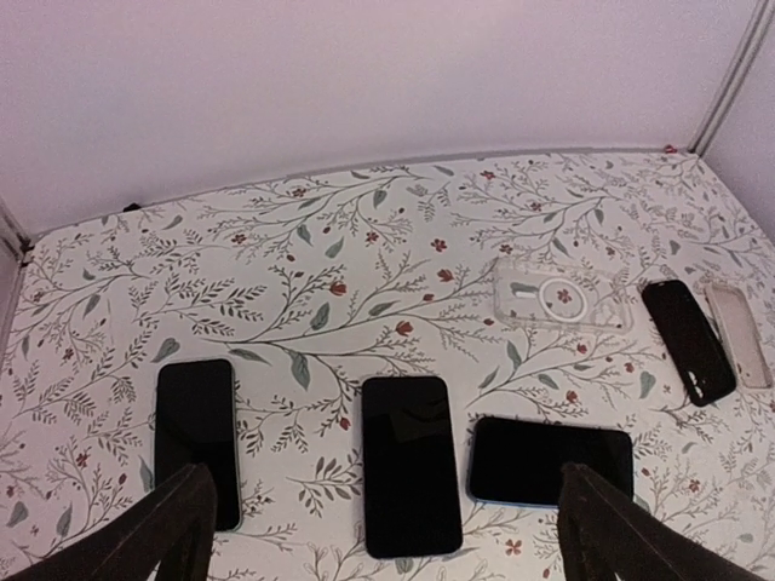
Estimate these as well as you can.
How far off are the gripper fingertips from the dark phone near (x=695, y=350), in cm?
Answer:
The dark phone near (x=695, y=350) is 43.1 centimeters away.
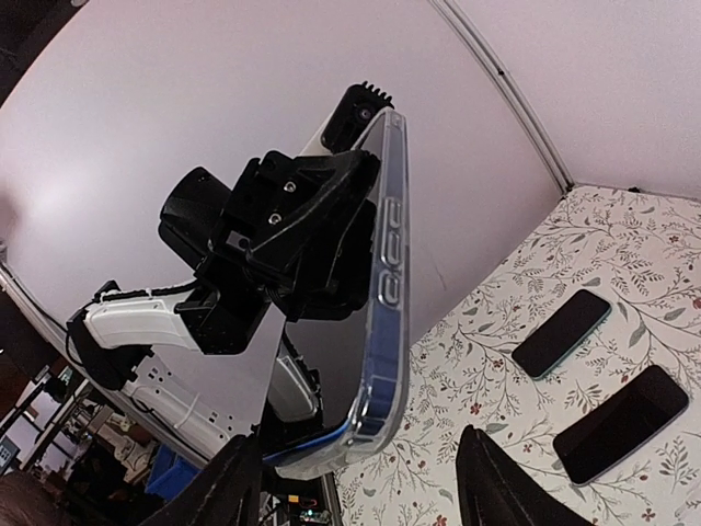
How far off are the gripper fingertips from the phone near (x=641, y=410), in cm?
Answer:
The phone near (x=641, y=410) is 35.9 centimeters away.
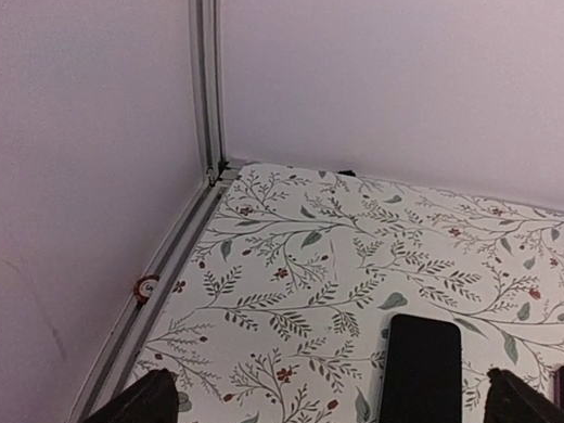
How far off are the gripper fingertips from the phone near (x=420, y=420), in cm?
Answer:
The phone near (x=420, y=420) is 21.0 centimeters away.
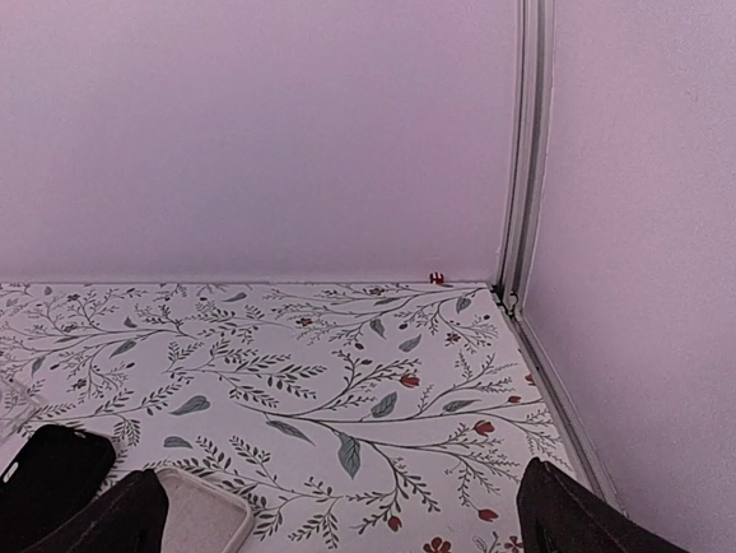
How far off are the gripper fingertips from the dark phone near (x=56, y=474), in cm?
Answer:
The dark phone near (x=56, y=474) is 25.6 centimeters away.
